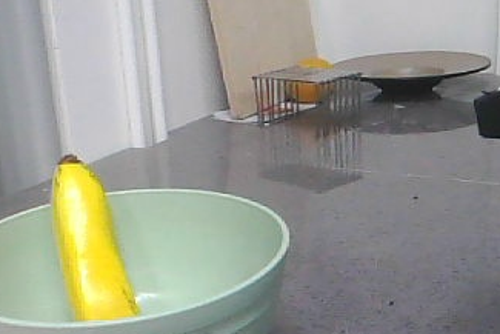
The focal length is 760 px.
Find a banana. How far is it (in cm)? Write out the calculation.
Position in the image: (99, 285)
Opposite edges: (57, 247), (114, 231)
Size in the image = sqrt((114 - 57)^2 + (247 - 231)^2) = 59 px
Real size ≈ 3.7 cm
Depth = focal length * real size / size in the image = 760 * 3.7 / 59 = 47.7 cm
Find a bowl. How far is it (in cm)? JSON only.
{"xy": [205, 253], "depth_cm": 51.9}
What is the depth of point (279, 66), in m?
1.187
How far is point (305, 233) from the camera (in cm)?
67.7
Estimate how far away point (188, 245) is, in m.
0.527
